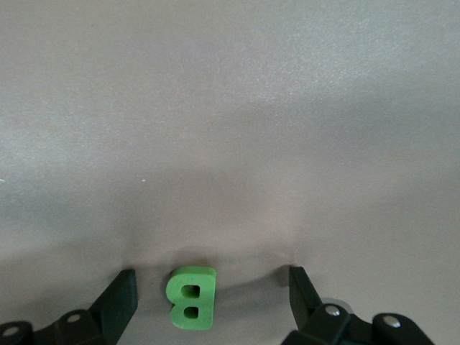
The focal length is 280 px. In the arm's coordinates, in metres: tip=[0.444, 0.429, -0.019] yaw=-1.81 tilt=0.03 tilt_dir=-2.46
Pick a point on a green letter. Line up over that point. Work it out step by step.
Green letter: at (190, 287)
Spot straight below the gripper: (213, 274)
Offset right in the image ≈ -0.011 m
Offset up in the image ≈ 0.002 m
Image right, in the arm's axes = (cos(yaw), sin(yaw)) = (cos(-1.81), sin(-1.81)) = (-0.237, -0.972)
Image up, in the arm's axes = (-sin(yaw), cos(yaw)) = (0.972, -0.237)
Move = offset right × image right + offset up × image up = -0.011 × (-0.237, -0.972) + 0.002 × (0.972, -0.237) = (0.005, 0.010) m
Goal = tip + move = (0.444, 0.429) + (0.005, 0.010) = (0.449, 0.439) m
Distance to move = √(0.005² + 0.010²) = 0.011 m
Lined up already (within 0.02 m)? 0.011 < 0.02, so yes
